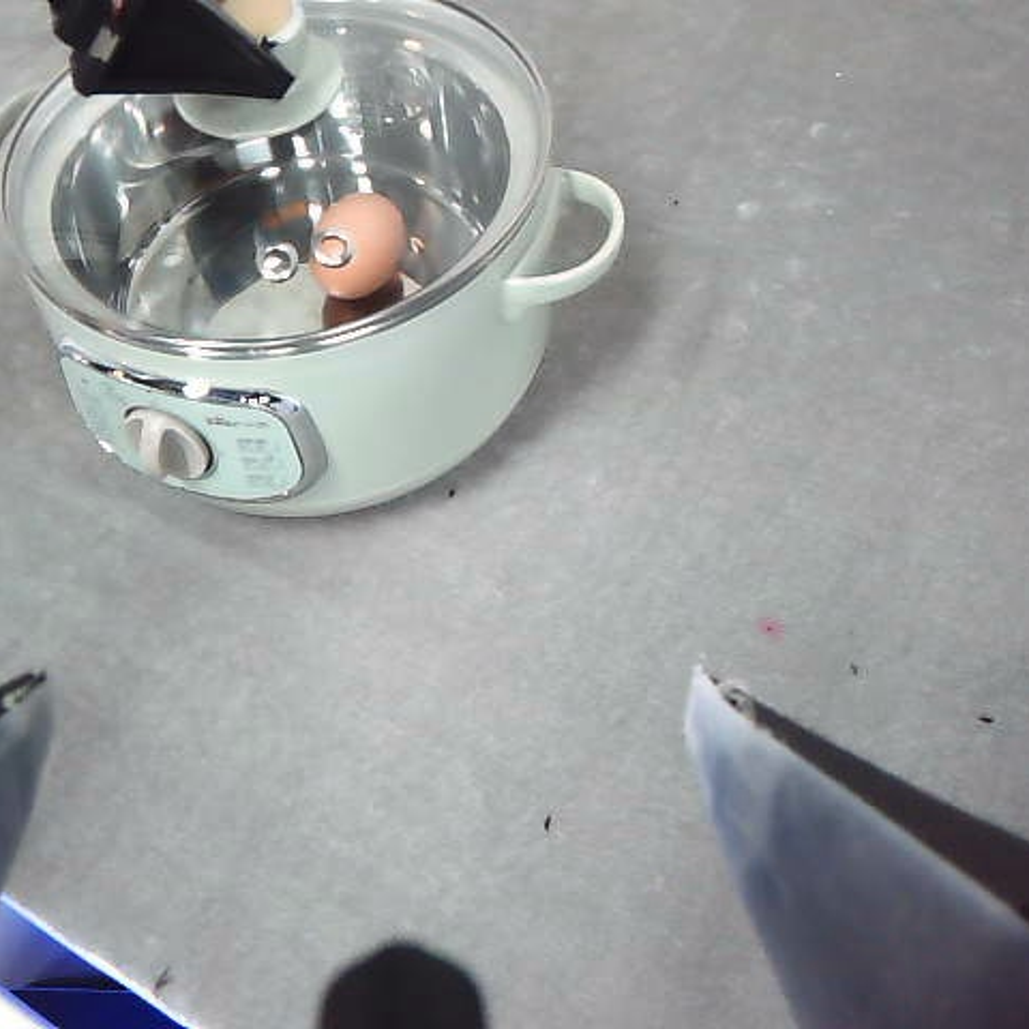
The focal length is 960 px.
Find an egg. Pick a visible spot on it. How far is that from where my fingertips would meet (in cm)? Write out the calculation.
Where the fingertips would meet: pixel (389, 697), depth ≈ 13.4 cm
Egg: pixel (365, 243), depth ≈ 43.1 cm
Ahead = object depth − fingertip depth = 43.1 − 13.4 = 29.7 cm
Right of the fingertips ≈ -1.1 cm
Down from the fingertips ≈ -14.6 cm
Straight-line distance = √(ahead² + right² + down²) = √(29.7² + (-1.1)² + (-14.6)²) = 33.1 cm
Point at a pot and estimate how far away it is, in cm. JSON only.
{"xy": [331, 429], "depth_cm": 39.7}
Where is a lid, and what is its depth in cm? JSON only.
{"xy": [179, 215], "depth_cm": 49.1}
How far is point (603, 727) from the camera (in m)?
0.41
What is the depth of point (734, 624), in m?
0.43
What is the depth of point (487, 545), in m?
0.46
